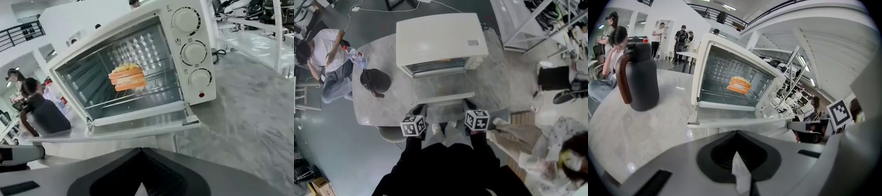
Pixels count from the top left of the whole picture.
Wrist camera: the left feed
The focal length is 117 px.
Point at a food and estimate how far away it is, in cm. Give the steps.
Location: (127, 78)
Edges: (126, 63), (129, 89)
Size in the image = sqrt((129 - 126)^2 + (89 - 63)^2) = 26 px
True size ≈ 7.7 cm
Depth = focal length * true size / size in the image = 117 * 7.7 / 26 = 34.6 cm
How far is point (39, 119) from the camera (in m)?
0.354
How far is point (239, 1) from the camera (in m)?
1.037
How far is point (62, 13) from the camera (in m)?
3.131
